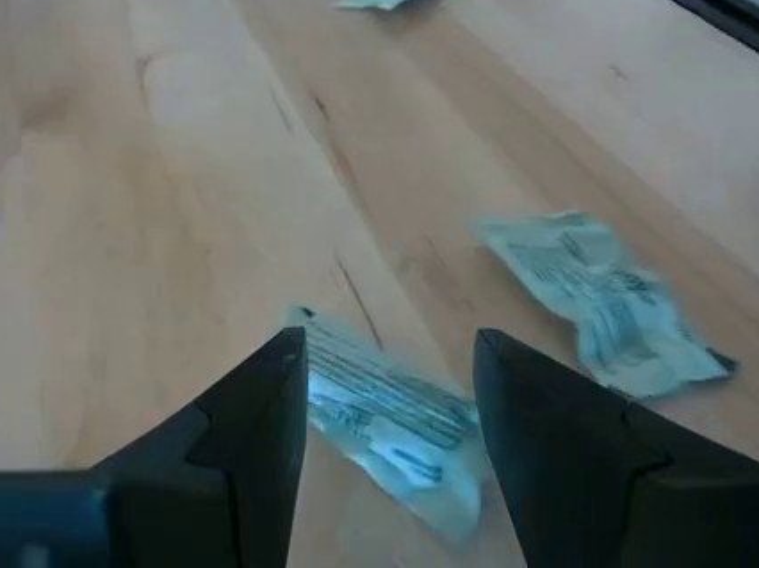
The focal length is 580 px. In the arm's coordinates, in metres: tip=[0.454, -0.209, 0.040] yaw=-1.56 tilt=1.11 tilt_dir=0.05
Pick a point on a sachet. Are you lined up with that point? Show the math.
Sachet: pixel (385, 422)
Where the gripper would land if lowered vertically: (394, 383)
Error right in the image ~ -0.002 m
Error up in the image ~ -0.008 m
Image right, in the arm's axes = (cos(yaw), sin(yaw)) = (cos(-1.56), sin(-1.56)) = (0.011, -1.000)
Image up, in the arm's axes = (-sin(yaw), cos(yaw)) = (1.000, 0.011)
Move = error right * image right + error up * image up = -0.002 * (0.011, -1.000) + (-0.008) * (1.000, 0.011) = (-0.008, 0.002) m
New position = tip + move = (0.454, -0.209) + (-0.008, 0.002) = (0.446, -0.207) m
Distance to move = sqrt((-0.008)**2 + 0.002**2) = 0.008 m
Lined up (within 0.02 m)? 0.008 < 0.02, so yes
